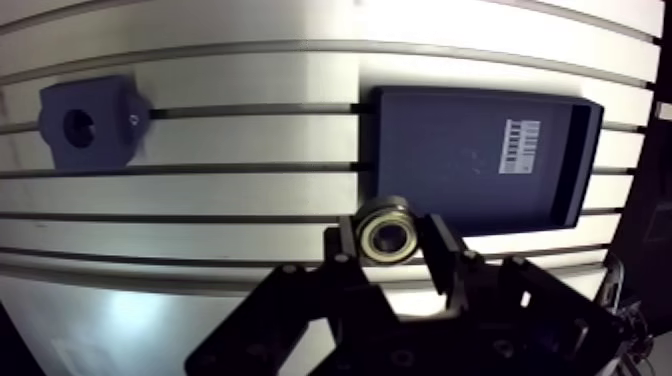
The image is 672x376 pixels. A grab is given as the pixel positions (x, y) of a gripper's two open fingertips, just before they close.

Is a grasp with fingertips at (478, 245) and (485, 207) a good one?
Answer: Yes

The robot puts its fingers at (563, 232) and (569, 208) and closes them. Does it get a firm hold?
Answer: No

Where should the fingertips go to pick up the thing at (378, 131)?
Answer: [[476, 239], [482, 213]]

